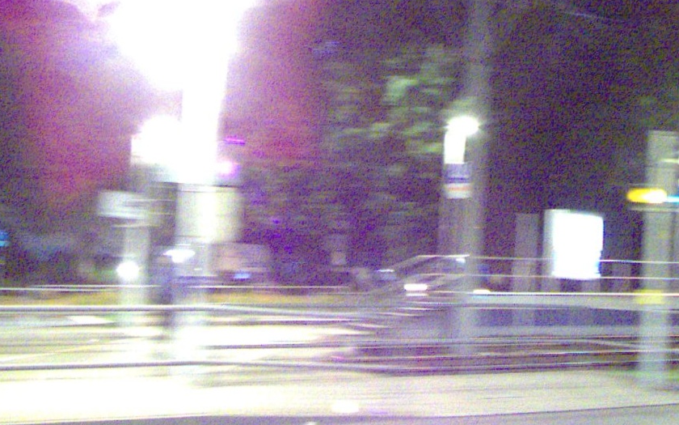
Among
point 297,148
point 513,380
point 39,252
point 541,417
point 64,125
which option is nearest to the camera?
point 541,417

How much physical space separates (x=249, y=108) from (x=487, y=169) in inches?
971

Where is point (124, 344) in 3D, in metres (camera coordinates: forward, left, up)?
(13.43, 3.71, -2.19)

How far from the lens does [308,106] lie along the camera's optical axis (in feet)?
126

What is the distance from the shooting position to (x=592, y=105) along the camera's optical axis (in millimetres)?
36839

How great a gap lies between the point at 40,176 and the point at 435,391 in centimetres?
3005

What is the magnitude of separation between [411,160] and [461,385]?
24939 mm

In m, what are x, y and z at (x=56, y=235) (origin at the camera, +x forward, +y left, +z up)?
(43.88, 15.88, -1.20)

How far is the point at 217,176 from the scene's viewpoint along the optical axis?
366 inches

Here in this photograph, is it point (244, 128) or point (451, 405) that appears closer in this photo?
point (451, 405)

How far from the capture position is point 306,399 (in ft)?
25.2

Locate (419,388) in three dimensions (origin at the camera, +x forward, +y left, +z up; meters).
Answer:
(9.08, -0.91, -1.93)

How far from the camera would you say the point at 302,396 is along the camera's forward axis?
800 cm

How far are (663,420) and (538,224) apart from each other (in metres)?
41.6

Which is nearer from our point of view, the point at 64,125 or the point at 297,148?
the point at 64,125

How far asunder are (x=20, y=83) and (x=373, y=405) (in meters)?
31.3

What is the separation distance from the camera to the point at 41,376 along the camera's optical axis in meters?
9.08

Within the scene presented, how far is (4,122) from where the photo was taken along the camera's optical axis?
114ft

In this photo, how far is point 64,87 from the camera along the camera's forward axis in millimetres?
35969

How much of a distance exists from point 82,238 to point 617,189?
26993mm

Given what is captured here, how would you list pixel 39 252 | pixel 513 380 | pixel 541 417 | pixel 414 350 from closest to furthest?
pixel 541 417, pixel 513 380, pixel 414 350, pixel 39 252

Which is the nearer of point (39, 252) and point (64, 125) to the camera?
point (64, 125)

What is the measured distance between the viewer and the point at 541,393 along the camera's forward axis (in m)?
9.04
